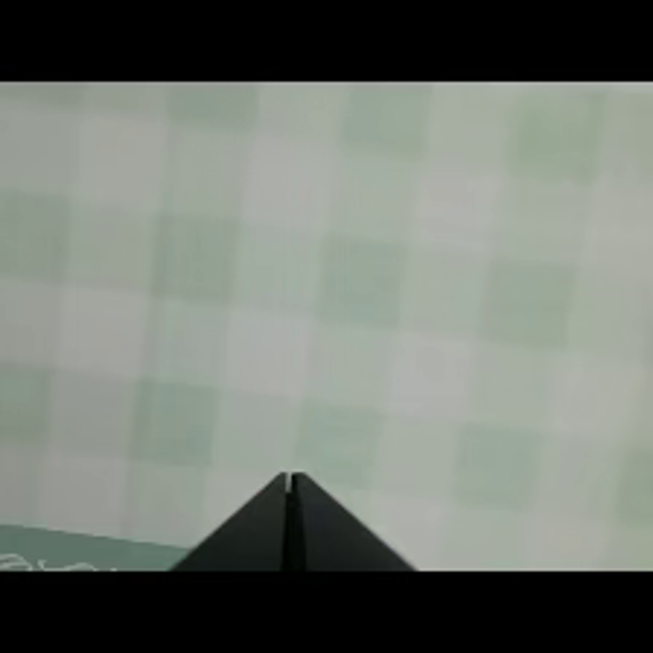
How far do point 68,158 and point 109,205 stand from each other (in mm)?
28

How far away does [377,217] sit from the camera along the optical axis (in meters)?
0.317

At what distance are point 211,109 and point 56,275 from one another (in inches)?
4.19

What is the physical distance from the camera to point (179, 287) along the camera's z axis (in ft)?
1.047

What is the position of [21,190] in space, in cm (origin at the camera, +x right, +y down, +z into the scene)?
(-12.2, -8.0, 31.3)

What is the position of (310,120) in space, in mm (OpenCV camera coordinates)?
(13, -113, 311)

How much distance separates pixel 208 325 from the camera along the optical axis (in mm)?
322

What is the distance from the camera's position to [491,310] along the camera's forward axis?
32.4cm

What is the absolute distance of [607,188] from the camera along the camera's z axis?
12.47 inches

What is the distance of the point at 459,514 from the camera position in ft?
1.092

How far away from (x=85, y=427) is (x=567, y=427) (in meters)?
0.236

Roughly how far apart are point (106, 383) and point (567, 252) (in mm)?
230

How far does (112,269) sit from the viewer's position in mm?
318

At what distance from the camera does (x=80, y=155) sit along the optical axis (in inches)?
12.27

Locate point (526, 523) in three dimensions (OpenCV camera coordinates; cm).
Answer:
(12.1, 8.0, 33.4)

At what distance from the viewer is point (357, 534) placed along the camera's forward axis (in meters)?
0.147

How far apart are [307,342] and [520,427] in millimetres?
113

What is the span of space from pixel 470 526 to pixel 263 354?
5.29 inches
